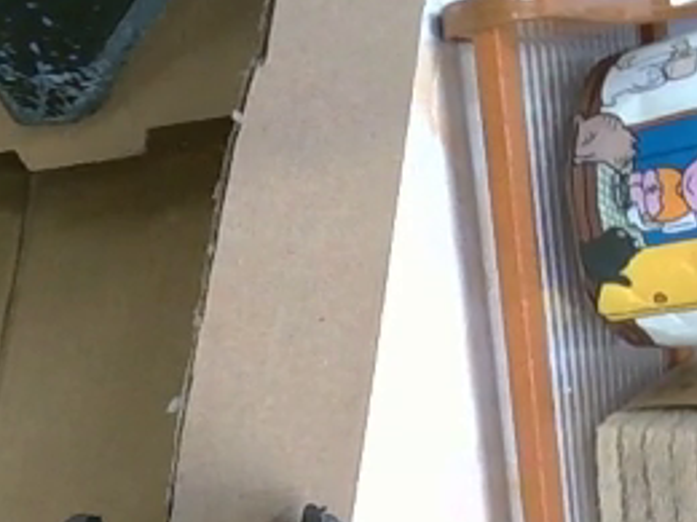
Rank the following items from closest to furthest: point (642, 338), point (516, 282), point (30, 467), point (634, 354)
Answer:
point (30, 467) → point (516, 282) → point (642, 338) → point (634, 354)

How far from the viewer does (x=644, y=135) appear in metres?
0.405

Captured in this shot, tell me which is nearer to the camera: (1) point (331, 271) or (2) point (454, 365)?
(1) point (331, 271)

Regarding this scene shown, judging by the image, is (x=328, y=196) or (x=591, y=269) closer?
(x=328, y=196)

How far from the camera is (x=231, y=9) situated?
0.538ft

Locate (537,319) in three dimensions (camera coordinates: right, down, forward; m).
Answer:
(0.065, 0.022, 0.377)

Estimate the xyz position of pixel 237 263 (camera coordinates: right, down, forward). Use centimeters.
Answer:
(-1.5, 0.1, 13.6)

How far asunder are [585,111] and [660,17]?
4.2cm

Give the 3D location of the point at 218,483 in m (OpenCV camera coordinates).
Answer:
(-0.016, 0.028, 0.130)

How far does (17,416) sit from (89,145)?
2.39 inches

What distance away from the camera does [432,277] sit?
0.372 metres

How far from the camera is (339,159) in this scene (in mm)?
162

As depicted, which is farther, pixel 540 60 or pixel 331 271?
pixel 540 60

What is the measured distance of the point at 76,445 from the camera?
0.190 m

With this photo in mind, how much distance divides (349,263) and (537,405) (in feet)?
0.746

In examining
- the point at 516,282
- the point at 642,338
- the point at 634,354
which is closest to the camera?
the point at 516,282

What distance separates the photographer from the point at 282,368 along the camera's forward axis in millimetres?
144

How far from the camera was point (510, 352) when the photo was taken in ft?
1.234

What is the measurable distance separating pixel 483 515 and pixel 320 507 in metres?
0.250

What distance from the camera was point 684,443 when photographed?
0.408 metres

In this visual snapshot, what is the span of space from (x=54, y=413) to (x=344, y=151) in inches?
3.12

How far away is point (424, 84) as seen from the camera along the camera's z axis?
1.236ft

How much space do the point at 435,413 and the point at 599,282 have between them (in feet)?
0.317
